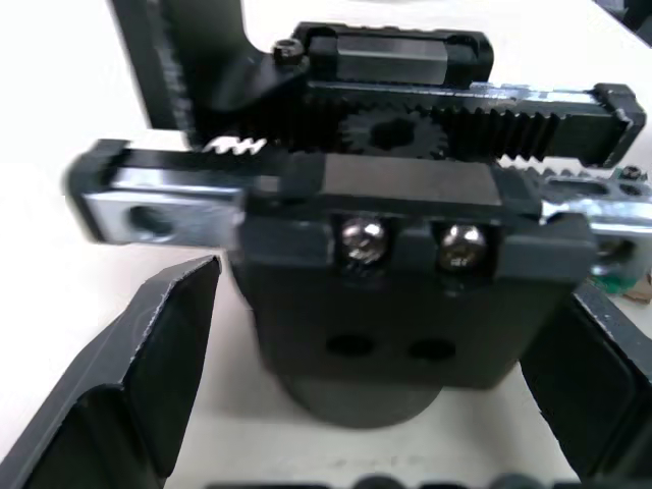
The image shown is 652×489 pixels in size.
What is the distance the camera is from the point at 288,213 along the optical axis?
0.153 feet

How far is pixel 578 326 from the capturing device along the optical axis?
68 mm

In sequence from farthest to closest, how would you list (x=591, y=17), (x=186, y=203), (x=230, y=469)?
(x=591, y=17) > (x=230, y=469) > (x=186, y=203)

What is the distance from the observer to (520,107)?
0.216ft

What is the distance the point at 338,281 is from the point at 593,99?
5.6cm

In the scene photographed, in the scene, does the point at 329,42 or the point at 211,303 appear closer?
the point at 329,42

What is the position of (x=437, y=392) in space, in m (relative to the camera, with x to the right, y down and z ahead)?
(0.025, 0.034, 0.090)

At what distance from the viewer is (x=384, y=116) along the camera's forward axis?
61 millimetres

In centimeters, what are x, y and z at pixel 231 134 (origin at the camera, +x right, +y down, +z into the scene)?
(-1.5, -1.7, 6.5)

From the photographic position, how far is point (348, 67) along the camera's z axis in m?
0.07

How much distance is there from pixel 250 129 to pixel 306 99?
0.01 m

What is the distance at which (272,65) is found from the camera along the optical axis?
0.07 m

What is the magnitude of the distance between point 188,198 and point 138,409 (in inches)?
1.26

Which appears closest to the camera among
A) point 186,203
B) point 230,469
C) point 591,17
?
point 186,203

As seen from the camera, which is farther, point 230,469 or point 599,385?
point 230,469

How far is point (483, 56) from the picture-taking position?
0.07 meters

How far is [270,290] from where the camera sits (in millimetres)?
50

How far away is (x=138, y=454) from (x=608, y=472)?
7.1cm

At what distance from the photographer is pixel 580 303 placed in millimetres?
68

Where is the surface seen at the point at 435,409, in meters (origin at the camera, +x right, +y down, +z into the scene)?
(0.025, 0.039, 0.093)

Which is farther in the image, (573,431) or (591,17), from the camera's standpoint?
(591,17)
